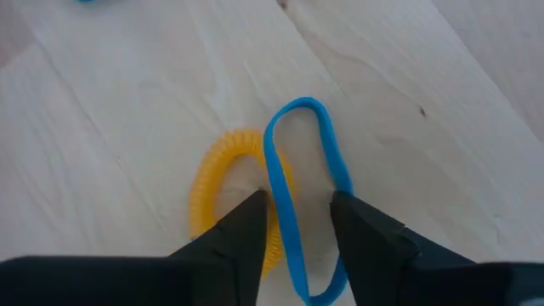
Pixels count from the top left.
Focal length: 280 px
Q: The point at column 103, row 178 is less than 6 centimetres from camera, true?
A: No
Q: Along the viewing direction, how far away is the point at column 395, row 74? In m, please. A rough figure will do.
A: It's about 0.10 metres away.
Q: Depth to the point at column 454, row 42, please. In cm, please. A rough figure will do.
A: It's about 10 centimetres away.
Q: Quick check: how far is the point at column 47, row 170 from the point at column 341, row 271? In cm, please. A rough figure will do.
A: About 13 centimetres, straight-line.
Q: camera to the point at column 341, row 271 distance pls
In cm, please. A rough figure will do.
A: Roughly 10 centimetres from the viewpoint.
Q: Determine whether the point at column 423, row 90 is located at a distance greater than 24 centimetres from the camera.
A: No
